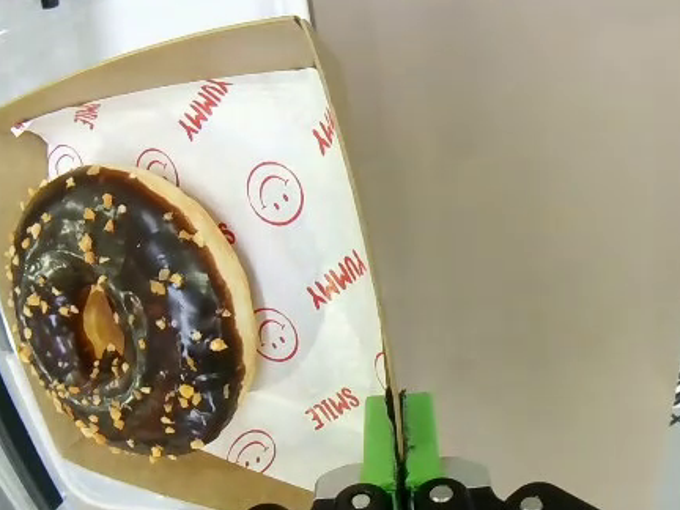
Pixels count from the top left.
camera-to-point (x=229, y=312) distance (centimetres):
14.1
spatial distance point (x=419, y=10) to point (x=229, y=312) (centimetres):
25.8
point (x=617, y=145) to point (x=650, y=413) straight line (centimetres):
22.4
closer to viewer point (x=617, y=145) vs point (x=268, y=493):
point (x=268, y=493)
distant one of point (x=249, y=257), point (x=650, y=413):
point (x=650, y=413)
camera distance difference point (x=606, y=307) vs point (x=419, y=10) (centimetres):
5.4
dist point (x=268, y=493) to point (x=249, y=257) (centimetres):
7.8
